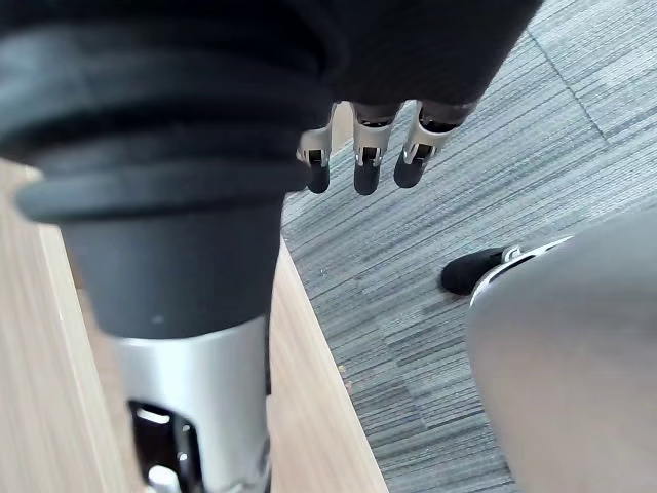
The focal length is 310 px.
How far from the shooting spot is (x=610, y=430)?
0.332 ft

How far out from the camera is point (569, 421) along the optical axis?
11.7 centimetres

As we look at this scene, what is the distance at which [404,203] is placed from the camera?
1.972ft

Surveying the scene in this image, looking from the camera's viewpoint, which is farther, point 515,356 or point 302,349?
point 302,349

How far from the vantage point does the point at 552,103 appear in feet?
1.713

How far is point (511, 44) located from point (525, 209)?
54.9 cm

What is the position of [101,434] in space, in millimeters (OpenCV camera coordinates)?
(-161, 130, 225)

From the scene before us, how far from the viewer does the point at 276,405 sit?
598 millimetres

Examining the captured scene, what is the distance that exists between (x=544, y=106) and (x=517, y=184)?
0.143 metres

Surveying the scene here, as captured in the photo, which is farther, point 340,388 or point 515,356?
point 340,388

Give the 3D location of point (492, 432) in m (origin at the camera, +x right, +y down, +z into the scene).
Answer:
(0.289, 0.291, 0.511)

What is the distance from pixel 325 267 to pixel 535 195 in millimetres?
398

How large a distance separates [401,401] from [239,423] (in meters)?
0.587

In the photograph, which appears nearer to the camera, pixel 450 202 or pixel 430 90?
pixel 430 90

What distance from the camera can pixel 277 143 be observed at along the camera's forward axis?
54 millimetres

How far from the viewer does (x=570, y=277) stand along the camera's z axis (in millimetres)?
139

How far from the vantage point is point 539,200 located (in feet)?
1.694
